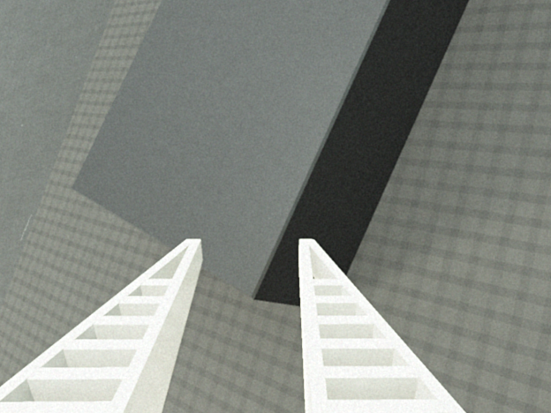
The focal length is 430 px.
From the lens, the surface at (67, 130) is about 34 centimeters away.
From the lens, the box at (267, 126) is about 16 centimeters away.
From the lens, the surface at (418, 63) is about 18 centimeters away.
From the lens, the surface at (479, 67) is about 19 centimeters away.
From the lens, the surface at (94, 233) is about 29 centimeters away.
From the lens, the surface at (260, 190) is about 15 centimeters away.
